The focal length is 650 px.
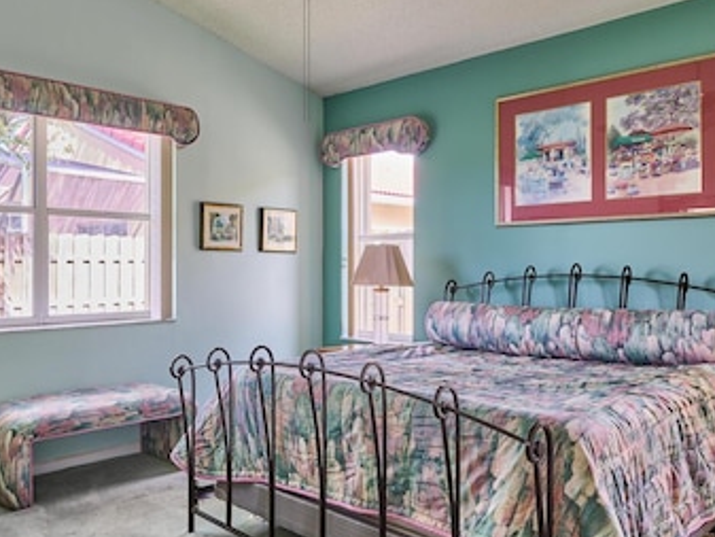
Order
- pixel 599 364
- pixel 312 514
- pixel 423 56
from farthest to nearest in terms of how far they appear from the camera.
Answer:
pixel 423 56
pixel 599 364
pixel 312 514

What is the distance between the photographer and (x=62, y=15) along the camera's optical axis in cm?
390

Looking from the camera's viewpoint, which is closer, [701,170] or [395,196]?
[701,170]

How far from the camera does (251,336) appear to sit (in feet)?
16.5

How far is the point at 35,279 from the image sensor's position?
3.94 m

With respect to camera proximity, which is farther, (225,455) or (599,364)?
(599,364)

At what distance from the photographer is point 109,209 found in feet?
14.1

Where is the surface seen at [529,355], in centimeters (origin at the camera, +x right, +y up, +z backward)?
(94, -48, -373)

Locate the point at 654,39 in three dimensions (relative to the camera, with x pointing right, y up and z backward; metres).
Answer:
(1.65, 1.29, -3.81)

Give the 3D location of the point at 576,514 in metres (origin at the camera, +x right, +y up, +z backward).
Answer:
(0.60, -0.68, -1.88)

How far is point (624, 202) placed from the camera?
3923 millimetres

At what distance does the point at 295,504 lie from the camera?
271 centimetres

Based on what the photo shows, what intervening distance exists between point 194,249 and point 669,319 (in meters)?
3.01

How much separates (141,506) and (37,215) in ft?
6.24

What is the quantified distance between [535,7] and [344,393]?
8.75 feet

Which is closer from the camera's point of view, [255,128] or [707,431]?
[707,431]

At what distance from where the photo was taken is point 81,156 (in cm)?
417

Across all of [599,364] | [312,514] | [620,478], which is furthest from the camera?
[599,364]

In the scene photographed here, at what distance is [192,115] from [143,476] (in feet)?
7.92

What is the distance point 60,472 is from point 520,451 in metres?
3.04

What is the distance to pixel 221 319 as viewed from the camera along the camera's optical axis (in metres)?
4.82

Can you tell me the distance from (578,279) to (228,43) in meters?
2.99

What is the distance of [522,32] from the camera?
421 centimetres
